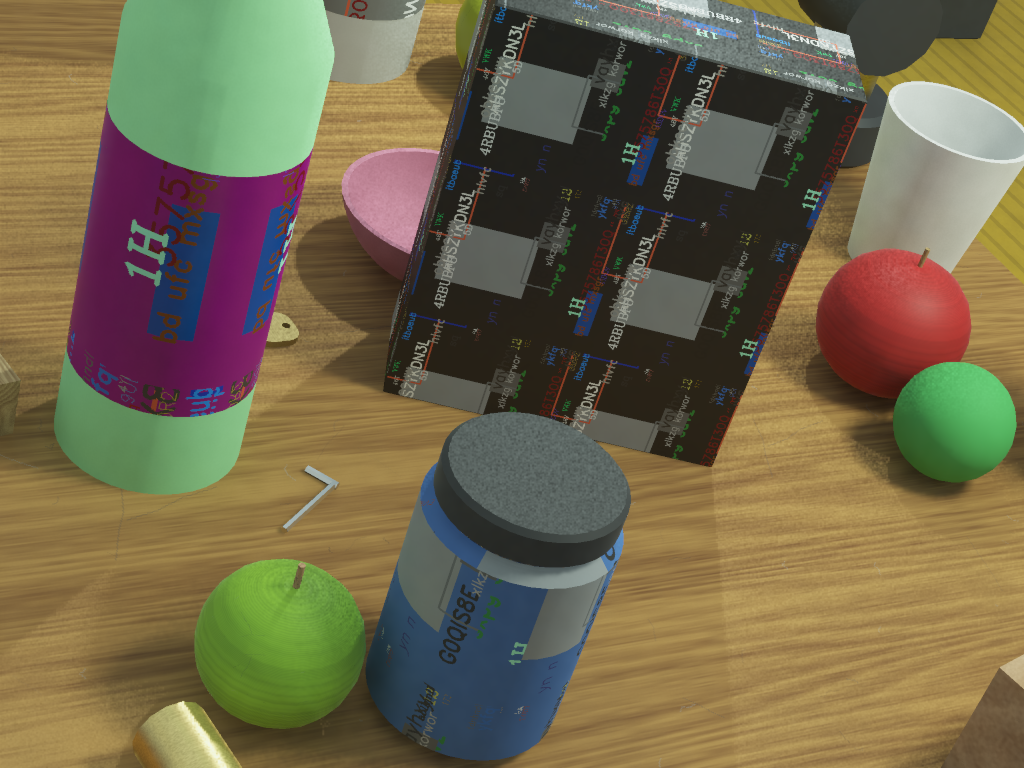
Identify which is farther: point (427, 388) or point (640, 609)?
point (427, 388)

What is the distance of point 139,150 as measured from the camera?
0.68 meters

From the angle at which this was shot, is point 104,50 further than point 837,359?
Yes

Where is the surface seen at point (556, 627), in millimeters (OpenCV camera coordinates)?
(15, 83, 658)

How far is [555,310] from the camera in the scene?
832 mm

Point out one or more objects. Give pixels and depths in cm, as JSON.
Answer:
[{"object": "cup", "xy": [933, 176], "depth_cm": 101.0}, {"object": "jar", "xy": [497, 585], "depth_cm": 64.2}]

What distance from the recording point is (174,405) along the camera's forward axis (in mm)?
740

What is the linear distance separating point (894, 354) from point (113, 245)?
395 mm

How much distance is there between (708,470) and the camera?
2.883ft

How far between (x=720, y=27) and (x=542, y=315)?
0.14m

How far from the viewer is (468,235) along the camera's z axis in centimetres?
81.1

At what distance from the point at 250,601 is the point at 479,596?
0.259 ft

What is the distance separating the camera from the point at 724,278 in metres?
0.82

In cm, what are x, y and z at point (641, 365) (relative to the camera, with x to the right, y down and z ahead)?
(5.7, -0.8, 84.8)

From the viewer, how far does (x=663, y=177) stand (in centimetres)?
79.2

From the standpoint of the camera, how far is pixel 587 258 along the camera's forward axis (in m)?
0.82

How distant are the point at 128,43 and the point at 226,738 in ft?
0.80

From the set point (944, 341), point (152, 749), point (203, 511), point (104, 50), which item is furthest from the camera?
point (104, 50)
